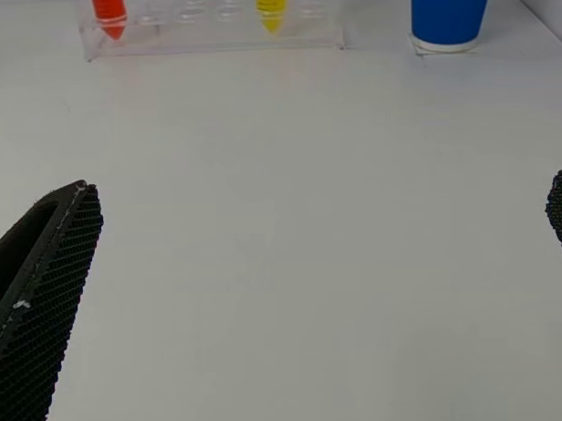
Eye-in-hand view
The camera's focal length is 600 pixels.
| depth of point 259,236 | 33.3 cm |
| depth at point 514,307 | 28.4 cm |
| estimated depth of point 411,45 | 54.0 cm |
